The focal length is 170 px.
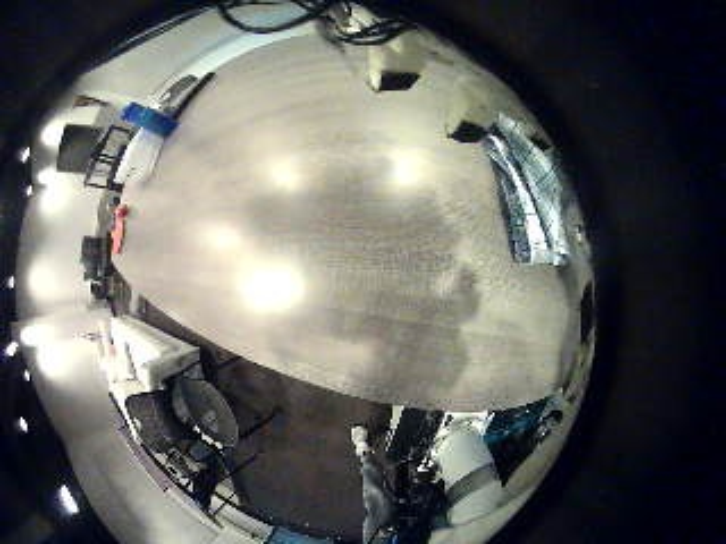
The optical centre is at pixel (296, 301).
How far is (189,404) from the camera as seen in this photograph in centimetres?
91.0

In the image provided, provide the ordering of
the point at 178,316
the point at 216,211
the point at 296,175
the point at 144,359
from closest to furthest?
the point at 296,175 → the point at 216,211 → the point at 178,316 → the point at 144,359

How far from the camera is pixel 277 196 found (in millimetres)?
196

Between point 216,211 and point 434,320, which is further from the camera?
point 216,211

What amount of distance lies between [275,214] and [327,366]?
0.648 ft

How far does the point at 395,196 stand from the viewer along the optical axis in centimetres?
14.5

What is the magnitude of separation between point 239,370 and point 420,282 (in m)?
1.390

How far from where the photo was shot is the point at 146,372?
792 millimetres

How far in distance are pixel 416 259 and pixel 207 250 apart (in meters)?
0.286

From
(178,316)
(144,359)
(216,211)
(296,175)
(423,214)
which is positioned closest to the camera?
(423,214)

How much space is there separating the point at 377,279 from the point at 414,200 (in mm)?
97

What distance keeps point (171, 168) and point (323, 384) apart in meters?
0.588

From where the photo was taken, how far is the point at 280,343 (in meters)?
0.212

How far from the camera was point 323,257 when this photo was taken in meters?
0.182

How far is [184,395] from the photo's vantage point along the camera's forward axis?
0.901 m

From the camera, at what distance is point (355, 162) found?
0.156 m

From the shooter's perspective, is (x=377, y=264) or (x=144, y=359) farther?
(x=144, y=359)

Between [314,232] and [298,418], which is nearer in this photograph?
[314,232]

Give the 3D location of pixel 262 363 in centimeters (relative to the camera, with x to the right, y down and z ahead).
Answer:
(-4.7, 8.7, 22.7)

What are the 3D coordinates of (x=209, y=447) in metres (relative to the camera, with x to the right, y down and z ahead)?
(-0.620, 1.063, 0.894)

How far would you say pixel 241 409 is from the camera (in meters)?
1.323

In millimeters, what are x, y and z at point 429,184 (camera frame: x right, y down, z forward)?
(146, -128, 128)

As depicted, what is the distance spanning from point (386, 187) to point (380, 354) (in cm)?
18.3
